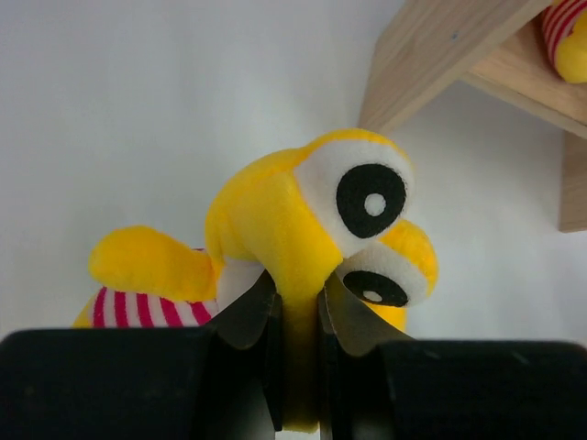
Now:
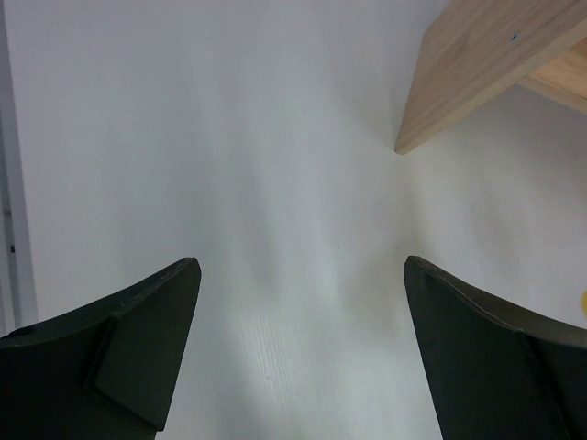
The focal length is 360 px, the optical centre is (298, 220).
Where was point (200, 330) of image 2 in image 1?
hidden
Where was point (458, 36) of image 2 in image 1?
[406, 40]
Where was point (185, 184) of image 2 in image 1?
[141, 185]
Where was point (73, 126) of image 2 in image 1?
[18, 125]
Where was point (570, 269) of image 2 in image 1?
[520, 261]
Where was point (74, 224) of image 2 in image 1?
[19, 227]
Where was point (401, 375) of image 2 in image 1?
hidden
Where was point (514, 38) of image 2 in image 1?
[453, 37]
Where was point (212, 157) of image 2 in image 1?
[168, 157]
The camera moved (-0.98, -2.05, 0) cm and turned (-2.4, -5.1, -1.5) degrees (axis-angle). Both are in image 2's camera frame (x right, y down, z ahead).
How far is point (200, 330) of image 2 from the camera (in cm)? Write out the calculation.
In image 1: hidden, so can't triangulate
Depth: about 41.5 cm
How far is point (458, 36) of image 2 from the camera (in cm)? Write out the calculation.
In image 1: (406, 40)
Lens distortion: small
Without the rotation = (406, 40) rotated by (2.4, 5.1, 1.5) degrees = (450, 18)
Parallax in y = 18 - 36 = -18 px
Pixels from centre = 18 - 220 = -202 px
Depth = (focal length * move down - pixels from centre * move ahead) / parallax = (360 * (-2.05) - (-202) * 0) / (-18) = (-738 - 0) / (-18) = -738 / (-18) = 41.0 cm
